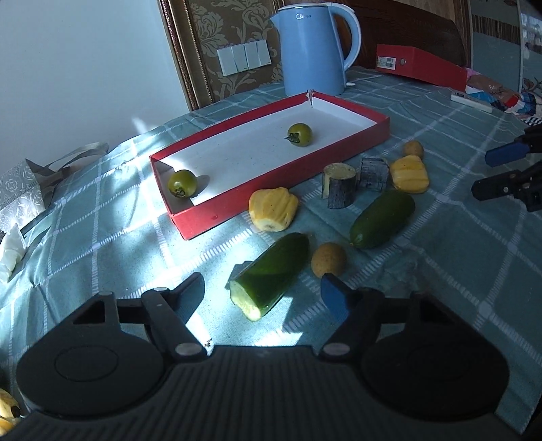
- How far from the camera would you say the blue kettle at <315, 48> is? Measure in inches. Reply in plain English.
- Relative to the camera, the blue kettle at <315, 48> sits at a depth of 18.0 in.
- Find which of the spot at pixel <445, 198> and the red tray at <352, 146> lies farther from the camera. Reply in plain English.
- From the camera's viewpoint, the farther of the spot at pixel <445, 198> and the red tray at <352, 146> is the red tray at <352, 146>.
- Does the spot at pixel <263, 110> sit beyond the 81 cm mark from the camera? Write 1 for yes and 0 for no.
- 0
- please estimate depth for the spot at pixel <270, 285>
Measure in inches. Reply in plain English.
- Along the camera's viewing axis, the spot at pixel <270, 285> is 6.5 in out.
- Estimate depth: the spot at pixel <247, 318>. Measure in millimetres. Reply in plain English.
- From where the picture was taken, the spot at pixel <247, 318> is about 174 mm away.
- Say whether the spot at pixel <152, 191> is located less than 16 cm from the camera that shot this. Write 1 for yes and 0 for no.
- 0
